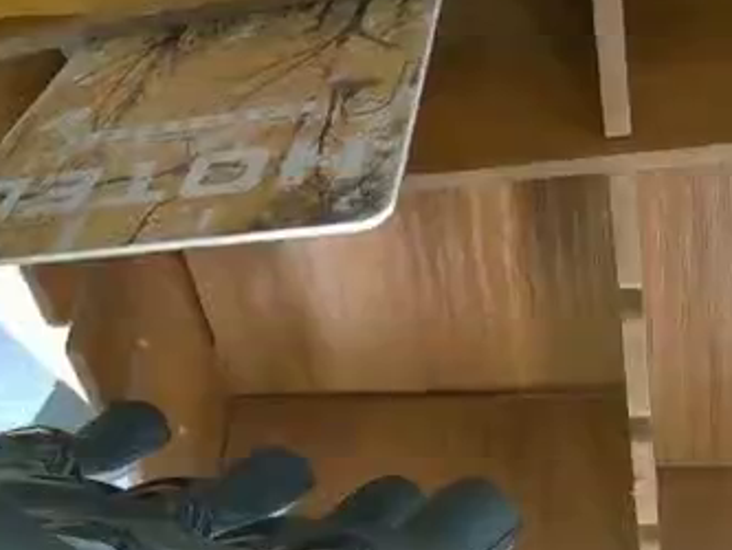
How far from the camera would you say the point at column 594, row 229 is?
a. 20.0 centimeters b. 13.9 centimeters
a
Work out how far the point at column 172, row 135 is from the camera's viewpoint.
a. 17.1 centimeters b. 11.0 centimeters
b
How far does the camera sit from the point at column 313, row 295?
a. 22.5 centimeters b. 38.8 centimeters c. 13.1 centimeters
a
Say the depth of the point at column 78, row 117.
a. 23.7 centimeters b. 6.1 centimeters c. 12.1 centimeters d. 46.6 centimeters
c
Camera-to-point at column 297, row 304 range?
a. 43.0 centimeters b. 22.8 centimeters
b
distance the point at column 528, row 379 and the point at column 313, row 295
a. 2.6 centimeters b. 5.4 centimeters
b
